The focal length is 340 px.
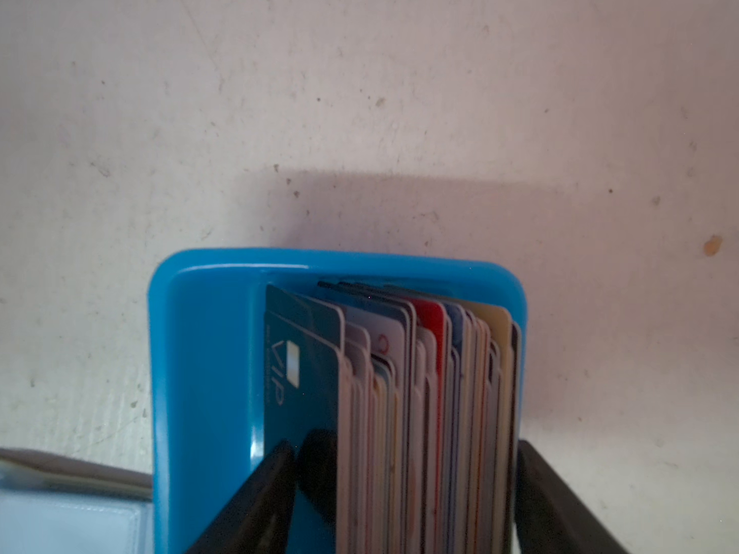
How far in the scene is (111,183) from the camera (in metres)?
0.130

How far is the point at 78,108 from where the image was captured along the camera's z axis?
0.128m

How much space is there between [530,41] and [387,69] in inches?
2.05

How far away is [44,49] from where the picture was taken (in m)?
0.127

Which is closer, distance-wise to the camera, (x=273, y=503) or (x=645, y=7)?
(x=273, y=503)

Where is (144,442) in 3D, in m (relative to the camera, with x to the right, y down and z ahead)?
(-0.084, 0.058, 0.137)

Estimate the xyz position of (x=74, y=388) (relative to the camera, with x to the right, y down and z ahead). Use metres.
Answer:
(-0.109, 0.039, 0.138)

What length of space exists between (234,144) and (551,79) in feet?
0.380

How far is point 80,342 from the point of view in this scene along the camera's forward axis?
13.6cm

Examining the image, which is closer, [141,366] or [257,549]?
[257,549]

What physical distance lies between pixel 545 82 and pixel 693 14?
0.057m

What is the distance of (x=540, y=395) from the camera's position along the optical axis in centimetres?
12.5

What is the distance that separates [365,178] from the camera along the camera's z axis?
0.123 m

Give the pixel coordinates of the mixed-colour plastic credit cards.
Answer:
(377, 384)

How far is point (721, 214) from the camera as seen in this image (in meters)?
0.114

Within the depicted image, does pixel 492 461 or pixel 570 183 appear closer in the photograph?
pixel 492 461

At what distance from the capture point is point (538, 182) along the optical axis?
4.67 inches

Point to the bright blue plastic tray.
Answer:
[204, 357]

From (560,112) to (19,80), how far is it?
0.633ft
